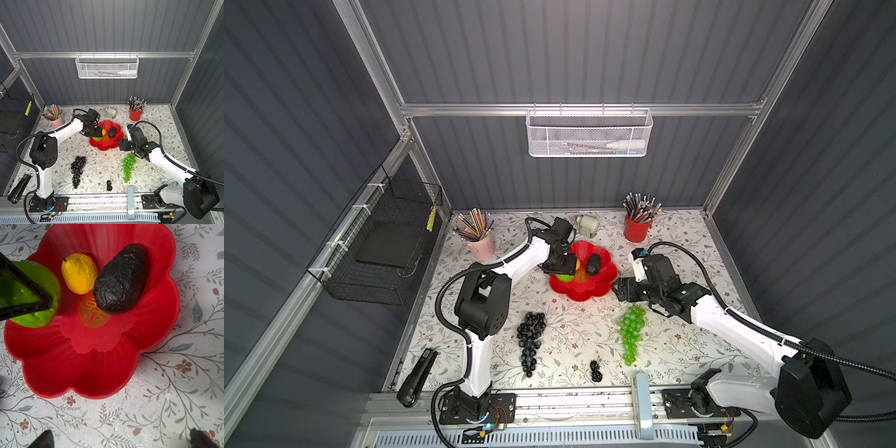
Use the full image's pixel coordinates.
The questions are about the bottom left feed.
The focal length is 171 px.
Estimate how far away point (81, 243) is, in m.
0.271
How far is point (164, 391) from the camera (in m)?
0.208
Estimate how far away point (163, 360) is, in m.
0.216
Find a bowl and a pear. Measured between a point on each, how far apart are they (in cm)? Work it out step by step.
Bowl: pixel (89, 376), depth ≈ 21.3 cm
Pear: pixel (79, 274), depth ≈ 23.6 cm
Offset across the image ≈ 13.0 cm
Depth offset = 23.6 − 21.3 = 2.3 cm
Total distance = √(offset across the image² + depth offset²) = √(13.0² + 2.3²) = 13.2 cm
